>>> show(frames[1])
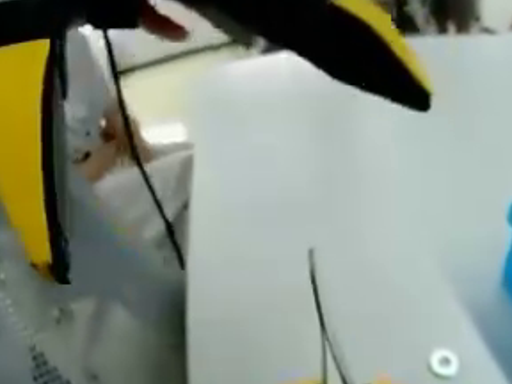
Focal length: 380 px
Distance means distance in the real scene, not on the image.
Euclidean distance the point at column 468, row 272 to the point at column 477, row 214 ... 2.3 inches.
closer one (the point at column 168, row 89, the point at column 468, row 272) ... The point at column 468, row 272.
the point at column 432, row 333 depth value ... 6.6 inches.
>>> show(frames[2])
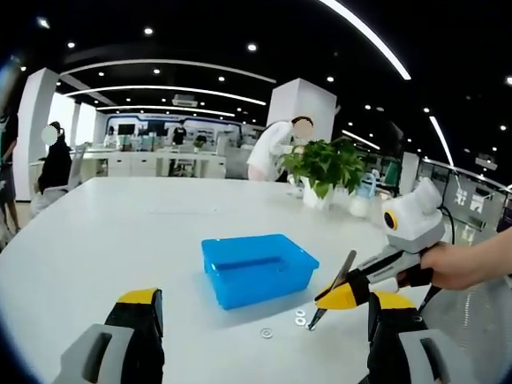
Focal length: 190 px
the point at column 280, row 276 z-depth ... 9.6 inches.
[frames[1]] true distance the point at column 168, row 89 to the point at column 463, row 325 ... 124.9 inches.
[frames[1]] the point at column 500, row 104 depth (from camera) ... 14.5 inches.
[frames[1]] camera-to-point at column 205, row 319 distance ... 8.3 inches.
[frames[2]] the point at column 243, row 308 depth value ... 9.0 inches.
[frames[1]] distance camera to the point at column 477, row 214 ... 9.1 inches.
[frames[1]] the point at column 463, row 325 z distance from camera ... 6.5 inches.
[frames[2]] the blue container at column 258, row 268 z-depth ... 13.0 inches.
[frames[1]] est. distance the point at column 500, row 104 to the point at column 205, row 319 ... 15.6 inches.
